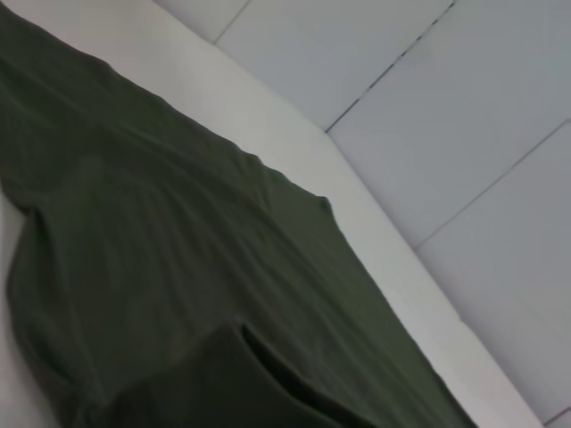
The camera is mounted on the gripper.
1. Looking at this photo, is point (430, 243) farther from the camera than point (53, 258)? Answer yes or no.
yes
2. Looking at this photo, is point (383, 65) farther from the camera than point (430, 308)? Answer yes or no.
yes
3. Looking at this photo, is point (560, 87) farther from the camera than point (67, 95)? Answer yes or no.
yes
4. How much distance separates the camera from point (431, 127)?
Somewhere near 117 centimetres.
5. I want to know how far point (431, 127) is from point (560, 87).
Straight line: 25 centimetres.
